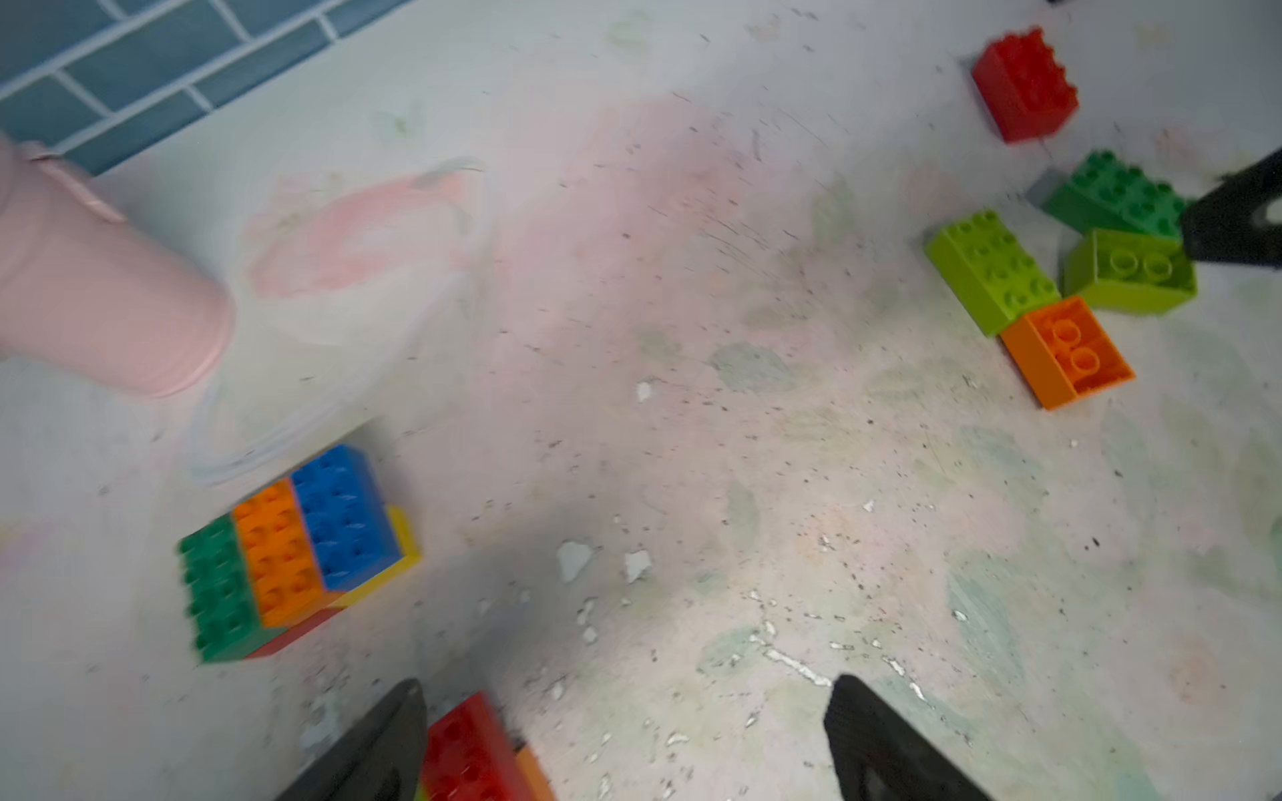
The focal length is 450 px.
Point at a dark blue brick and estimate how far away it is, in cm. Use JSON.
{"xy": [300, 43], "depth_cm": 40.1}
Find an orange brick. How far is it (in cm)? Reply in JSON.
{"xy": [1070, 362], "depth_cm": 22.9}
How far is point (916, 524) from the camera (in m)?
0.24
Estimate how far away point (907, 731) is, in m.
0.07
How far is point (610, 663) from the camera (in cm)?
23.1
